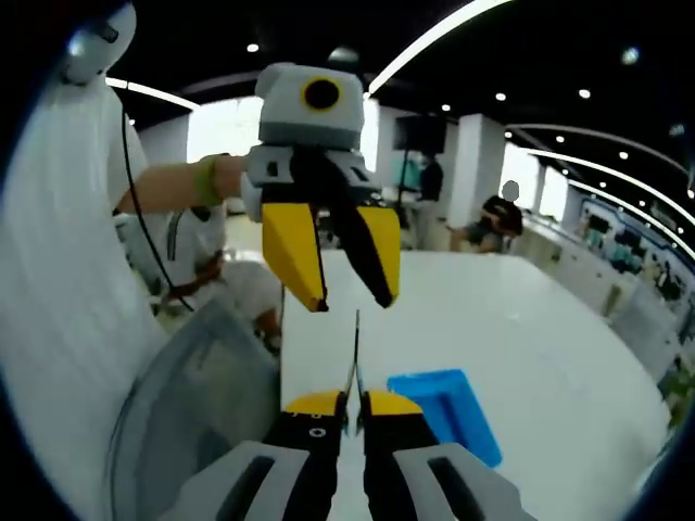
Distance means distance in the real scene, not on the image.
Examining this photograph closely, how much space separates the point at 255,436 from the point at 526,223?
385.1cm

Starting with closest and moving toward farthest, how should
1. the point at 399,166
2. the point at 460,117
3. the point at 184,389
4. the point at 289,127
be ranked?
1. the point at 289,127
2. the point at 184,389
3. the point at 399,166
4. the point at 460,117

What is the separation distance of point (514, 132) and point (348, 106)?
524.2 cm

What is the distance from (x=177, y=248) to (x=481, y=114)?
4.447 metres

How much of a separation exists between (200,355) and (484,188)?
173.09 inches

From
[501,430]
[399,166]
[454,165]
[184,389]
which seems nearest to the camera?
[184,389]

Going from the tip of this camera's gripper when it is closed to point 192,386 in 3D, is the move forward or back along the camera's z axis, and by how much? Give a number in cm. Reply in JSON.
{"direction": "forward", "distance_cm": 7.7}

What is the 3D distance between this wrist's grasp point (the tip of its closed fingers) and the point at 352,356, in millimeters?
279

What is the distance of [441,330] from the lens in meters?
0.472

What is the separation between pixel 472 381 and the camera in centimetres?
34.5

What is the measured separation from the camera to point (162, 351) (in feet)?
0.571

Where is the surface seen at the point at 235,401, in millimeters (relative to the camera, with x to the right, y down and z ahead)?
(-160, 171, 256)

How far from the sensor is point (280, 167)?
0.118 m

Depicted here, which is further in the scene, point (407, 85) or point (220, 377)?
point (407, 85)

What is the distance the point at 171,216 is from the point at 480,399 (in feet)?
3.354

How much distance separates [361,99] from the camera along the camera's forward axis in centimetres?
12.7

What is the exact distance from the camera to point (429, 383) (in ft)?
1.017

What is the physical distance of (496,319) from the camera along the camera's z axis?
0.513m

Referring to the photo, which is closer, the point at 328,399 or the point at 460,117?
the point at 328,399

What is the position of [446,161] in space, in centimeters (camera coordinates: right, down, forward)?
(193.2, -234.2, 390.5)

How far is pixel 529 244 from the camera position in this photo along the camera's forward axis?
2682mm

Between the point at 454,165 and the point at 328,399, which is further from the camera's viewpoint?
the point at 454,165

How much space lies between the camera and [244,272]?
93.2cm

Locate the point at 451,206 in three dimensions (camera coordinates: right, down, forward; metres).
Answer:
(1.969, -1.390, 4.053)

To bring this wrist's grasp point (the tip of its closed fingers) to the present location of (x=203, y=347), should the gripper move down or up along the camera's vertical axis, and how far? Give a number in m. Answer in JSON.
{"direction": "down", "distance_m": 0.027}

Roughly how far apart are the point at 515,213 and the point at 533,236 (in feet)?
3.637

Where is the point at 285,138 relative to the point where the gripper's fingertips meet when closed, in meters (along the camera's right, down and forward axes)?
(-0.050, -0.159, 0.009)
